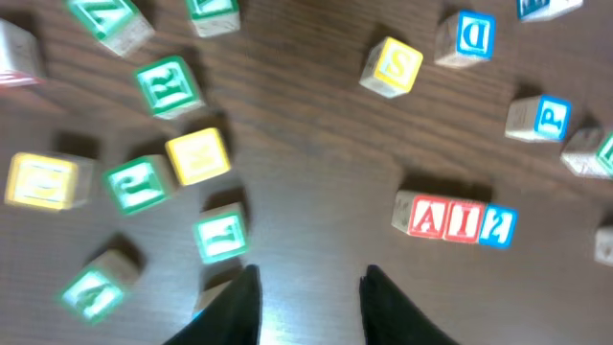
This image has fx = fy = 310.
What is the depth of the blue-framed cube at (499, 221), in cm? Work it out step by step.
True size ≈ 3.2 cm
Edge pixels: (494, 246), (503, 207)
Apparent size = √((503 - 494)² + (246 - 207)²) = 40 px
Distance from the camera = focal length × true size / apparent size = 310 × 3.2 / 40 = 24.8 cm
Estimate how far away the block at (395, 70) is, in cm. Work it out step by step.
True size ≈ 3.8 cm
Edge pixels: (369, 57), (414, 80)
Apparent size = √((414 - 369)² + (80 - 57)²) = 51 px
Distance from the camera = focal length × true size / apparent size = 310 × 3.8 / 51 = 23.1 cm
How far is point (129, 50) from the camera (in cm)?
21.1
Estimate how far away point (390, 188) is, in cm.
25.6
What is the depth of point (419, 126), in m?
0.256
